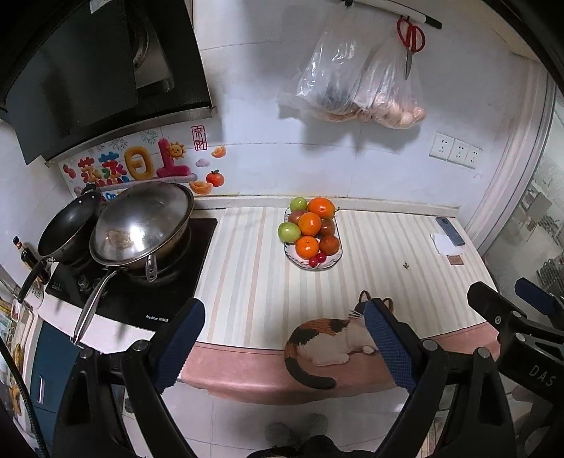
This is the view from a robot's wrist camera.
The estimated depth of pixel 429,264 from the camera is 0.569 meters.
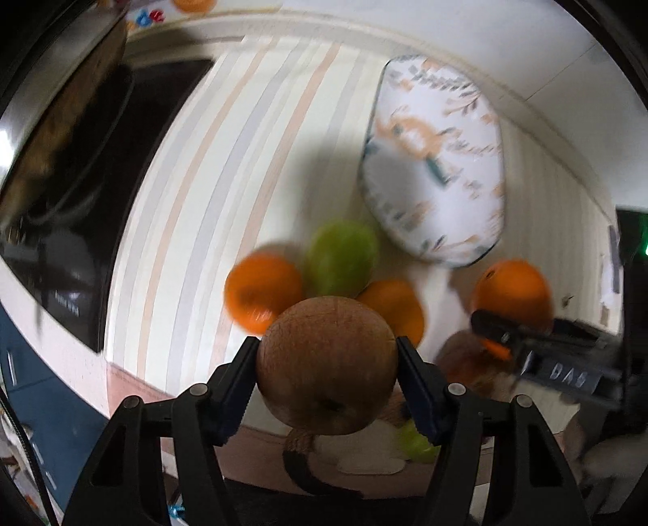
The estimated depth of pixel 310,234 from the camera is 0.234 meters.
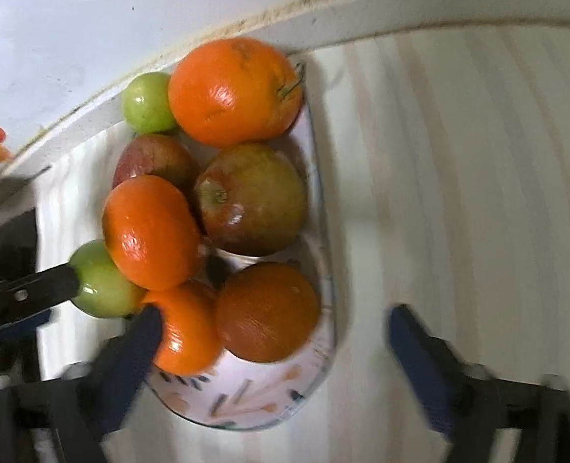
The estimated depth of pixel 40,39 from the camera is 0.159 meters.
